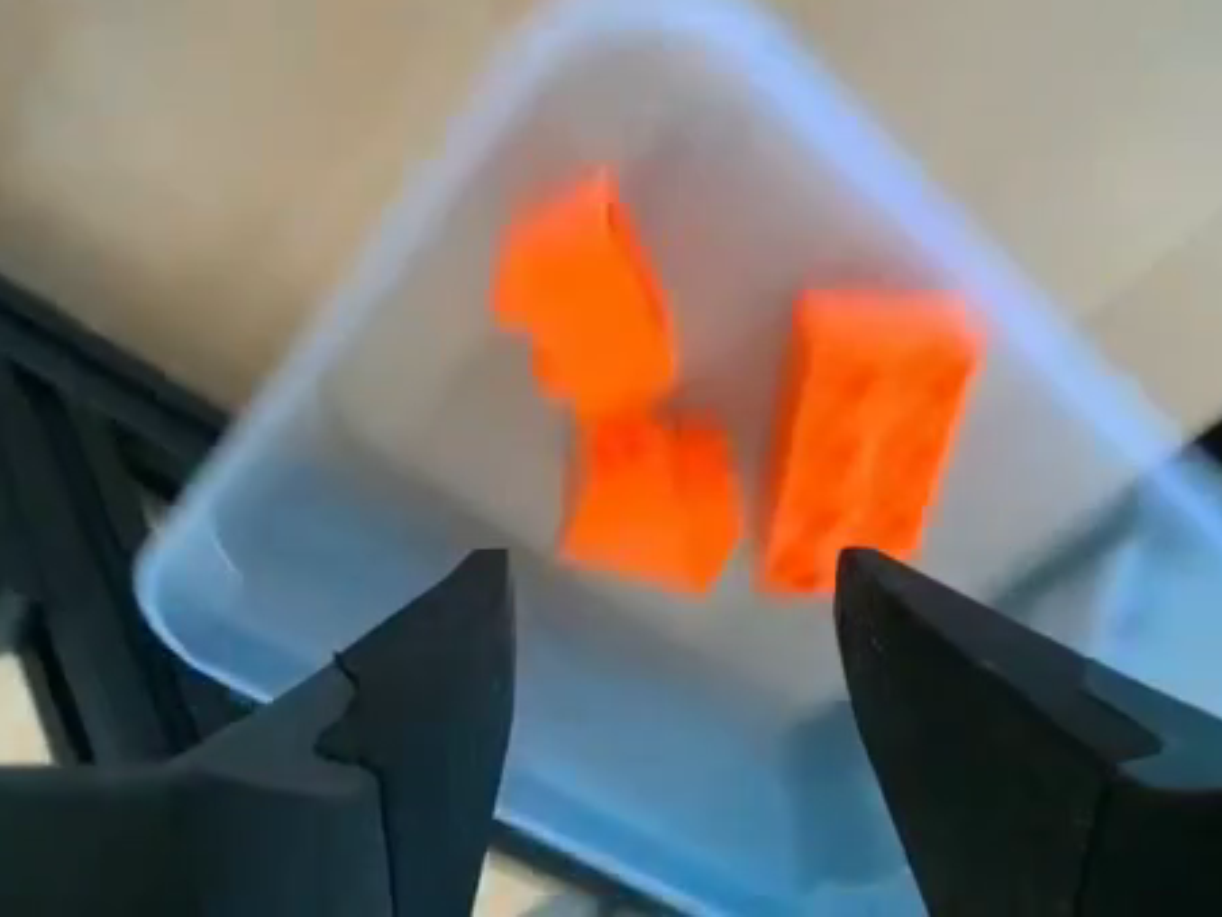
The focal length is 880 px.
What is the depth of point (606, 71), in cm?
15.5
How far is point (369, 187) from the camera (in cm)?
16.6
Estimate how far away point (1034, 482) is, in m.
0.205
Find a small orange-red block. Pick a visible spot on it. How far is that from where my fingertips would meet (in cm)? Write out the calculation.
Where the fingertips would meet: pixel (664, 591), depth ≈ 11.0 cm
Small orange-red block: pixel (885, 358), depth ≈ 16.0 cm
Ahead = object depth - fingertip depth = 16.0 - 11.0 = 5.0 cm
Right of the fingertips ≈ 4.5 cm
Down from the fingertips ≈ -3.4 cm
Straight-line distance = √(ahead² + right² + down²) = √(5.0² + 4.5² + (-3.4)²) = 7.5 cm
